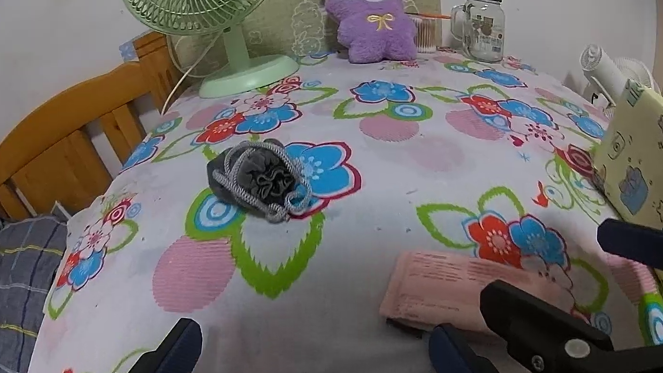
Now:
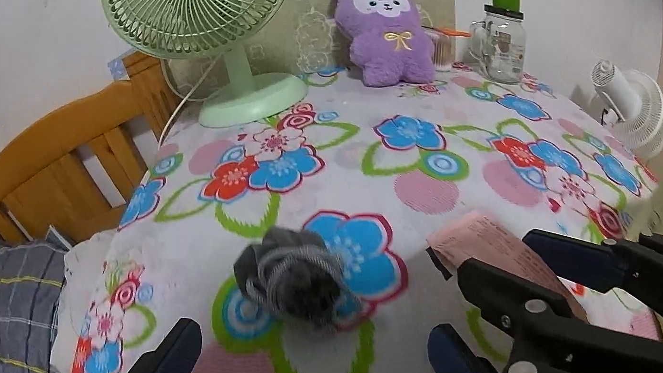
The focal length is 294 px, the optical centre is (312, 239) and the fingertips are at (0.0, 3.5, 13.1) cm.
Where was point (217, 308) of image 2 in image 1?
[192, 211]
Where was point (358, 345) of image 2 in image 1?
[308, 229]
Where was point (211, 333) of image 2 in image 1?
[183, 230]
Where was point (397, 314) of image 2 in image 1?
[347, 206]
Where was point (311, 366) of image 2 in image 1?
[263, 245]
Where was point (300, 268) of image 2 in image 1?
[257, 154]
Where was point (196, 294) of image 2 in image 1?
[177, 203]
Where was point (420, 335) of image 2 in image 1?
[367, 222]
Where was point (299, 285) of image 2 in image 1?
[254, 166]
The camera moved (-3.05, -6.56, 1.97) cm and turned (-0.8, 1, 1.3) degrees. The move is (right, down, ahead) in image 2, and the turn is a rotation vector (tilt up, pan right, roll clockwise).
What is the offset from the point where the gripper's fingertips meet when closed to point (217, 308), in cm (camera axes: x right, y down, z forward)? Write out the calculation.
Match in image 1: (192, 211)
Lens distortion: small
Without the rotation = (192, 211) rotated by (0.8, -1, -1.3) degrees = (185, 209)
Parallax in y = 209 − 308 = -99 px
Pixels from centre = 209 − 239 = -30 px
Depth = (focal length × move down − pixels from centre × move ahead) / parallax = (294 × (-6.56) − (-30) × 1.97) / (-99) = (-1928.64 − (-59.1)) / (-99) = -1869.54 / (-99) = 18.9 cm
Right of the camera ≈ -6.4 cm
Down from the camera ≈ 4.7 cm
Offset = (right, down, depth) − fingertips = (-6.4, 4.7, 18.9) − (0.0, 3.5, 13.1) = (-6.4, 1.2, 5.8) cm
Between the fingers? no
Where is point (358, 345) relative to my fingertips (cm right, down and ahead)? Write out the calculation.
Match in image 1: (308, 229)
Lens distortion: small
Without the rotation = (308, 229) rotated by (0.8, -1, -1.3) degrees = (303, 225)
Parallax in y = 225 − 345 = -120 px
Pixels from centre = 225 − 239 = -14 px
Depth = (focal length × move down − pixels from centre × move ahead) / parallax = (294 × (-6.56) − (-14) × 1.97) / (-120) = (-1928.64 − (-27.58)) / (-120) = -1901.06 / (-120) = 15.8 cm
Right of the camera ≈ 2.6 cm
Down from the camera ≈ 6.0 cm
Offset = (right, down, depth) − fingertips = (2.6, 6.0, 15.8) − (0.0, 3.5, 13.1) = (2.6, 2.5, 2.7) cm
Between the fingers? no
